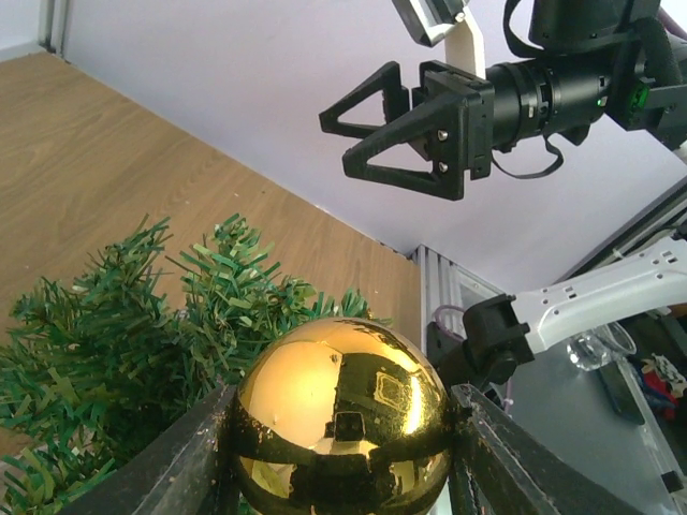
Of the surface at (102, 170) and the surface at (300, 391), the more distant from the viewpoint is the surface at (102, 170).
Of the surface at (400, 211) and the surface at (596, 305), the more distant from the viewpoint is the surface at (400, 211).
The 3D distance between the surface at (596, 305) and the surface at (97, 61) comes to 83.1 centimetres.
